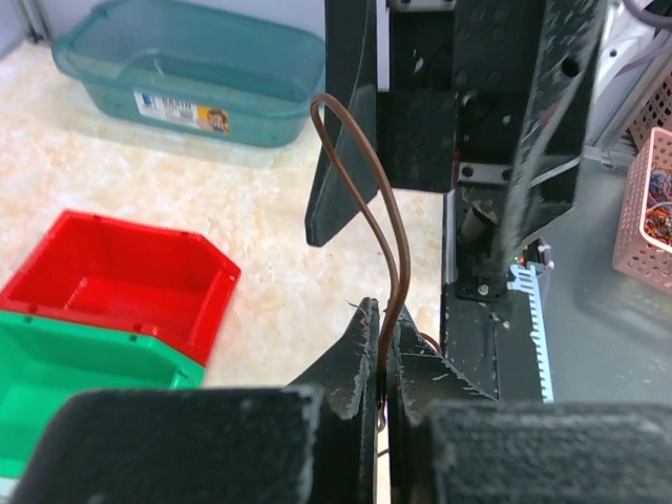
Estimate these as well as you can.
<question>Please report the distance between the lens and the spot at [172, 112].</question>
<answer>Around 25.7 inches.</answer>
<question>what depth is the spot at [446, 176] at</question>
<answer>Around 8.7 inches.</answer>
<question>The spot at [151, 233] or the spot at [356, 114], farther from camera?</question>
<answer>The spot at [151, 233].</answer>
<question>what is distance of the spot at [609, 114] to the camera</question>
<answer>Around 29.8 inches.</answer>
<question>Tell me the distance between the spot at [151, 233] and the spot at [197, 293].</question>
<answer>Around 3.5 inches.</answer>
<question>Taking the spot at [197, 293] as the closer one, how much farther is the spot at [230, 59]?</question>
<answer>Around 10.1 inches.</answer>
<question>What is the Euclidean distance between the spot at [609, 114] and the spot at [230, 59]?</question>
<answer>Around 26.4 inches.</answer>
